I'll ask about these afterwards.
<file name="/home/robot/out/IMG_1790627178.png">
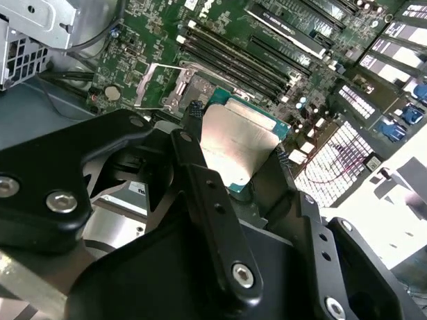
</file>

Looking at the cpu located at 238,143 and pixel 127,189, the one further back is pixel 127,189.
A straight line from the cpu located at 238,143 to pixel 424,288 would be 2566 mm long.
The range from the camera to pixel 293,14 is 315 mm.
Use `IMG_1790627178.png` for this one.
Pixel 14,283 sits 60 mm from the camera.
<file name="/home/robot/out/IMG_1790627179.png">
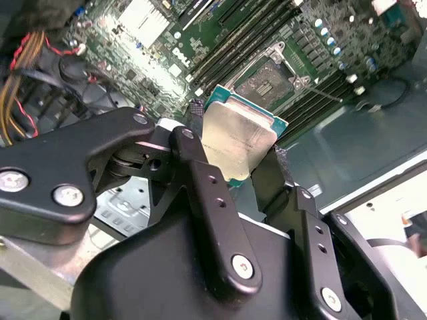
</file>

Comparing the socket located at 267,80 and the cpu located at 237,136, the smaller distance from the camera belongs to the cpu.
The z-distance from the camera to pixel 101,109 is 348 mm.
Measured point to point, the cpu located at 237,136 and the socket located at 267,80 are 219 mm apart.
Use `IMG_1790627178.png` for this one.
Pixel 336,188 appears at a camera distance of 306 mm.
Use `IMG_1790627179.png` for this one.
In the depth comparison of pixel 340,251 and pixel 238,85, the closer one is pixel 340,251.
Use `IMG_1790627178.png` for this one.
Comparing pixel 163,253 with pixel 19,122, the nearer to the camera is pixel 163,253.
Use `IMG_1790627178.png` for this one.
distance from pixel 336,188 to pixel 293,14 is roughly 203 mm
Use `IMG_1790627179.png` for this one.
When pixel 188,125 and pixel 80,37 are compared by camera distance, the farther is pixel 80,37.
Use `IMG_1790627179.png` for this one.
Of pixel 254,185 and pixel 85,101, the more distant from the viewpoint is pixel 85,101.
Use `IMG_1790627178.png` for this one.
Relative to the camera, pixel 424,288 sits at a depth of 1985 mm.
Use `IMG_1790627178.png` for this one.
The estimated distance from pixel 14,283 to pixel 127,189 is 255 mm.
